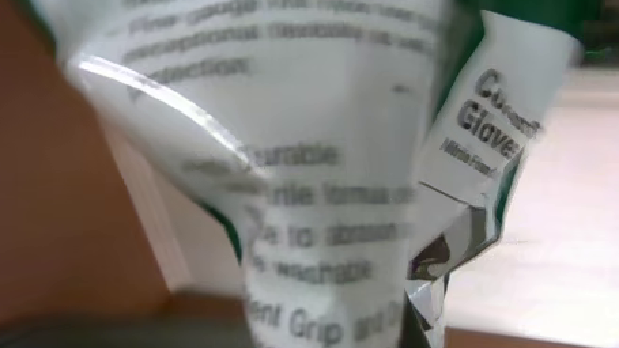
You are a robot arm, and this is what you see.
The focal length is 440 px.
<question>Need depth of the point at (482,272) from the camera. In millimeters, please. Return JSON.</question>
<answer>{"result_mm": 602}</answer>
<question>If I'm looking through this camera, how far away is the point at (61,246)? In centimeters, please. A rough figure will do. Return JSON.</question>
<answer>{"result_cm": 59}</answer>
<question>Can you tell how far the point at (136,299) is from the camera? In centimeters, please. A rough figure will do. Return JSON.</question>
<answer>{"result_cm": 70}</answer>
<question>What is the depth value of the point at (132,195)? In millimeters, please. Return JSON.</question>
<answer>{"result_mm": 711}</answer>
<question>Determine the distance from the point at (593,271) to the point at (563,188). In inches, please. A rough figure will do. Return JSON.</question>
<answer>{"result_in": 5}</answer>
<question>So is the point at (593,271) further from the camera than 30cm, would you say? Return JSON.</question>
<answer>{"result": true}</answer>
